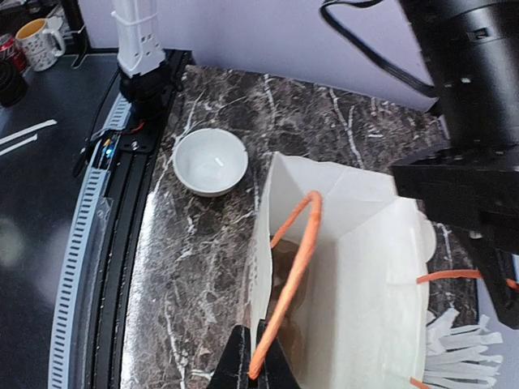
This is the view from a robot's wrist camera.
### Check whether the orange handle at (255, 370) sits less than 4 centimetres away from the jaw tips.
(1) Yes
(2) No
(1)

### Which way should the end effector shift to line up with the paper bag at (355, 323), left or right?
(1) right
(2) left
(1)

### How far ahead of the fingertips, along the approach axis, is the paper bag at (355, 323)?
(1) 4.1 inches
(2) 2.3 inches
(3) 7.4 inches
(1)

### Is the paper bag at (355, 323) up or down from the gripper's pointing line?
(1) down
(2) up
(1)

